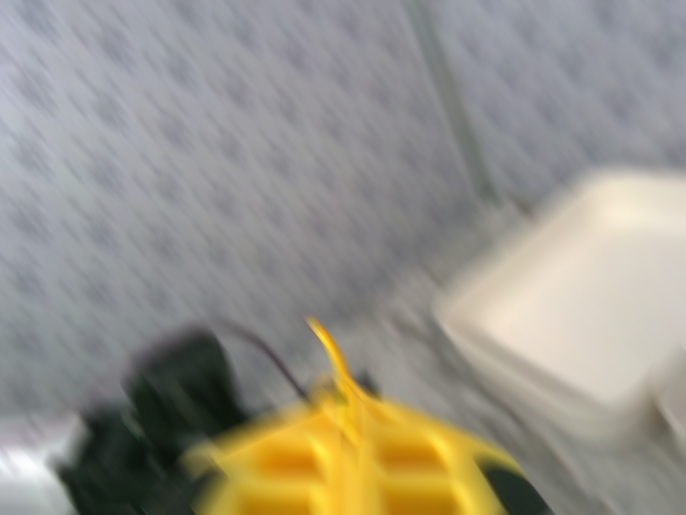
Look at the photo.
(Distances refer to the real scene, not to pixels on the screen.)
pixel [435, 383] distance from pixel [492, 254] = 270 mm
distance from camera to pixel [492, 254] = 720 mm
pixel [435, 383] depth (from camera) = 563 mm
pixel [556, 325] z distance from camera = 539 mm
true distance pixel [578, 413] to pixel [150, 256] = 595 mm
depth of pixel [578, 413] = 372 mm
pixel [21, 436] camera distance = 329 mm
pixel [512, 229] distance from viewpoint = 751 mm
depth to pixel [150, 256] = 645 mm
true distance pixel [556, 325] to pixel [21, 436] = 574 mm
